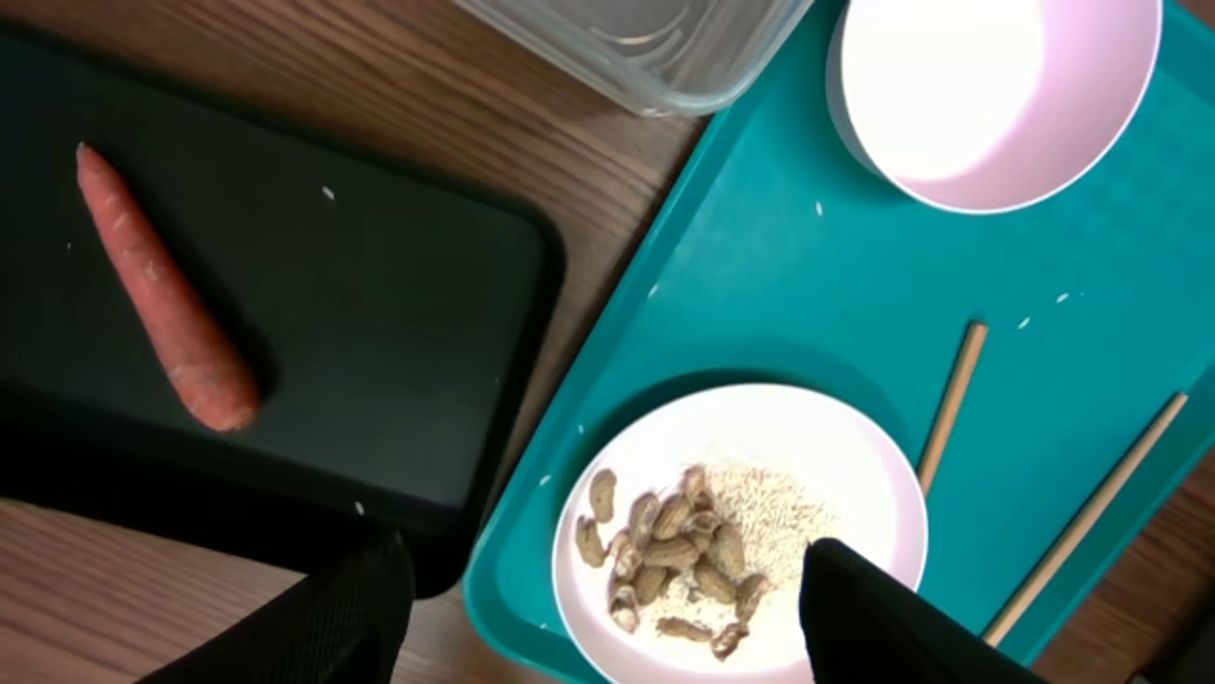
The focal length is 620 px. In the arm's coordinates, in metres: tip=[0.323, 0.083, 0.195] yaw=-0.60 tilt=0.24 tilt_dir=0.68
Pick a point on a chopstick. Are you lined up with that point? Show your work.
Chopstick: at (1132, 458)
Going straight down, the gripper lands at: (577, 318)
Offset right in the image ≈ 0.291 m
Offset up in the image ≈ -0.073 m
Image right, in the arm's axes = (cos(yaw), sin(yaw)) = (cos(-0.60), sin(-0.60)) = (0.825, -0.565)
Image up, in the arm's axes = (-sin(yaw), cos(yaw)) = (0.565, 0.825)
Move = offset right * image right + offset up * image up = 0.291 * (0.825, -0.565) + (-0.073) * (0.565, 0.825) = (0.199, -0.225) m
New position = tip + move = (0.323, 0.083) + (0.199, -0.225) = (0.522, -0.142) m
Length of the move = sqrt(0.199^2 + (-0.225)^2) = 0.300 m
Lined up (within 0.02 m)? 0.300 >= 0.02, so no
